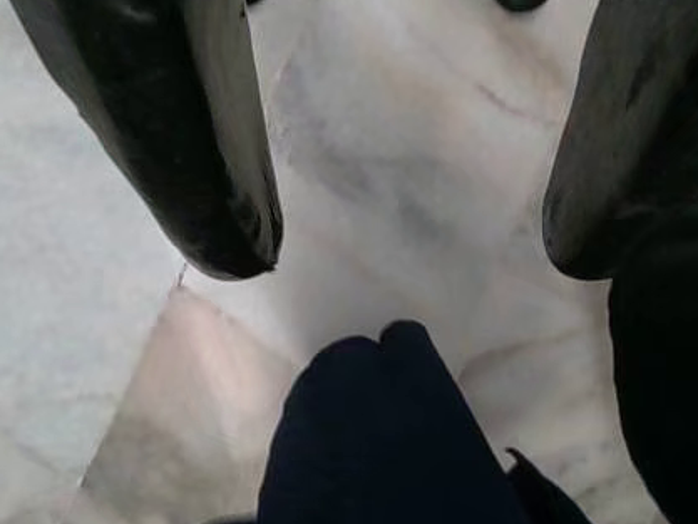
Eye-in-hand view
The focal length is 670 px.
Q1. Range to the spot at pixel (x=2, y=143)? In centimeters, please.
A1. ~61.0 centimeters.

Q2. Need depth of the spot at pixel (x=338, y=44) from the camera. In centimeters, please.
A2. ~62.7 centimeters.

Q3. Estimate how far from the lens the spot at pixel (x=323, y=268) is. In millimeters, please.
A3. ~651 millimeters.

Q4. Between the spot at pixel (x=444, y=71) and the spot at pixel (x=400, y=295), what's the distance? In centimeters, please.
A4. ~21.9 centimeters.

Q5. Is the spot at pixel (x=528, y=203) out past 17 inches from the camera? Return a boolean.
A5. True

